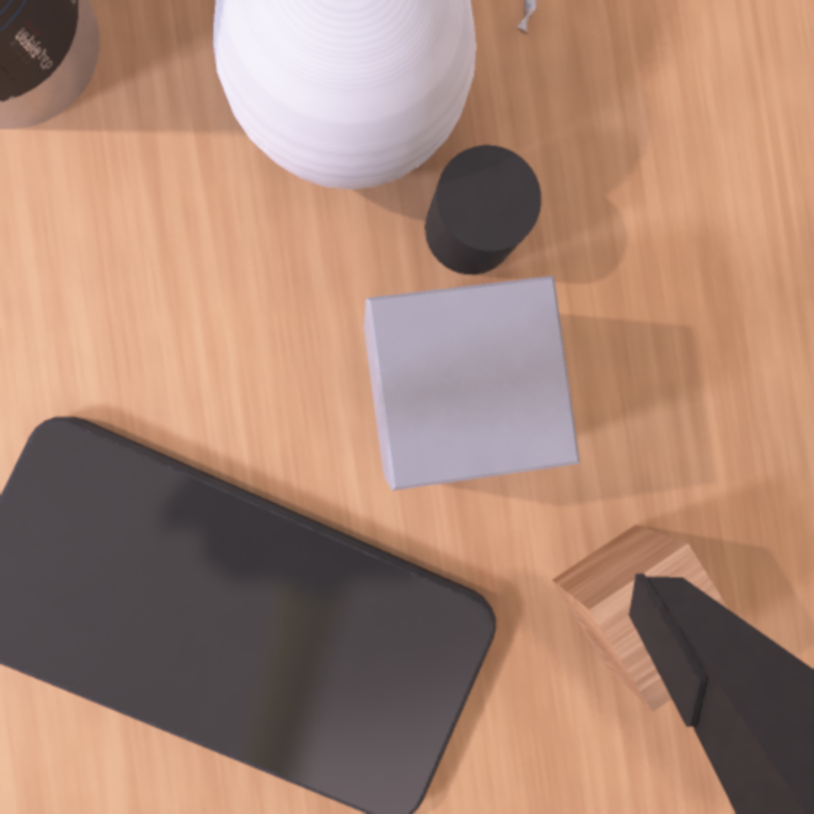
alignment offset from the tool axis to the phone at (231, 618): 0.033 metres left, 0.061 metres down
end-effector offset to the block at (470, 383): 0.033 metres right, 0.013 metres up, 0.064 metres forward
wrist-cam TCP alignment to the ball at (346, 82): 0.005 metres right, 0.079 metres up
